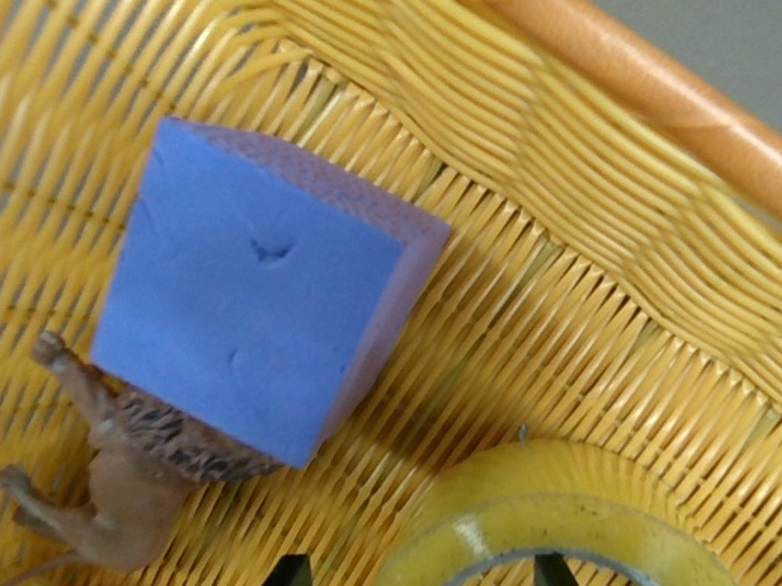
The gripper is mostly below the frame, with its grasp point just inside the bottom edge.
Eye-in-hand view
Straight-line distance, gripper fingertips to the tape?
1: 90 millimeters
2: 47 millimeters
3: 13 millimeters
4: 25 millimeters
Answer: 2
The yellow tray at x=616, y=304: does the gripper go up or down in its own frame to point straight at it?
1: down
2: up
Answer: 2
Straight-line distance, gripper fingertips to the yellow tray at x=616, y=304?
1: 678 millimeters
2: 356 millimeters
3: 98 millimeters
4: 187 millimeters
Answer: 3
